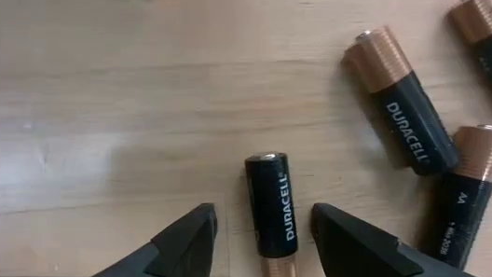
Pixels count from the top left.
Work out how far left or right the dark battery @ x=466, y=186 is from the claw.
a. right: 6 cm b. left: 6 cm
Answer:
a.
In the eye-in-hand camera, how far vertically is the dark battery @ x=466, y=186 from the gripper's approach line? A rough figure will do.
Answer:
Up: 2 cm.
Tell me the distance from the viewpoint to the small battery @ x=267, y=167.
a. 9 cm b. 16 cm
Answer:
a.
gripper cam: up or down to line up with the small battery @ x=267, y=167?
a. up b. down
Answer:
a.
